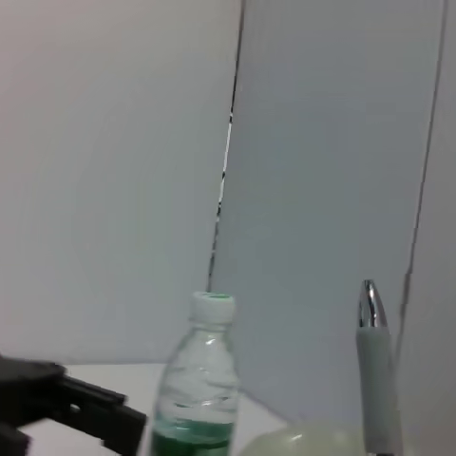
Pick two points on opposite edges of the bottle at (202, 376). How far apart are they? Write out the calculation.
Physical size ≈ 5.1 cm
Opposite edges: (165, 372), (237, 380)
Size in the image = √((237 − 165)² + (380 − 372)²) = 72 px
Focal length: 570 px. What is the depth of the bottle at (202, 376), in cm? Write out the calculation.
Depth = focal length × physical size / size in the image = 570 × 5.1 / 72 = 40.4 cm
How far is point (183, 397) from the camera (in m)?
0.388
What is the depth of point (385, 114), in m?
0.612
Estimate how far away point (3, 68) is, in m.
0.723
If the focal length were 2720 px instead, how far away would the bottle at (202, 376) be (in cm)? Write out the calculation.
Depth = focal length × physical size / size in the image = 2720 × 5.1 / 72 = 192.7 cm
